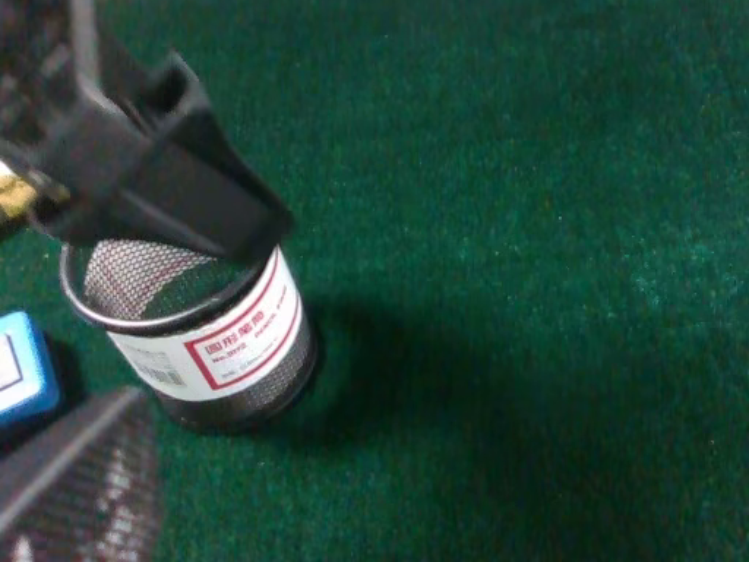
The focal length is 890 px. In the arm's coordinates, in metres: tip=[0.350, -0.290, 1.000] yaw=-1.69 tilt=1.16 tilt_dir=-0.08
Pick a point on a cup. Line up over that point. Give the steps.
Cup: pixel (206, 344)
Spot straight below the gripper: below the image
Gap right in the image: about -0.116 m
Gap up in the image: about 0.145 m
Image right, in the arm's axes = (cos(yaw), sin(yaw)) = (cos(-1.69), sin(-1.69)) = (-0.119, -0.993)
Image up, in the arm's axes = (-sin(yaw), cos(yaw)) = (0.993, -0.119)
Move = gap right * image right + gap up * image up = -0.116 * (-0.119, -0.993) + 0.145 * (0.993, -0.119) = (0.158, 0.098) m
Goal = tip + move = (0.350, -0.290) + (0.158, 0.098) = (0.508, -0.192) m
Distance to move = sqrt(0.158^2 + 0.098^2) = 0.186 m
Lined up before moving (within 0.02 m)? 0.186 >= 0.02, so no
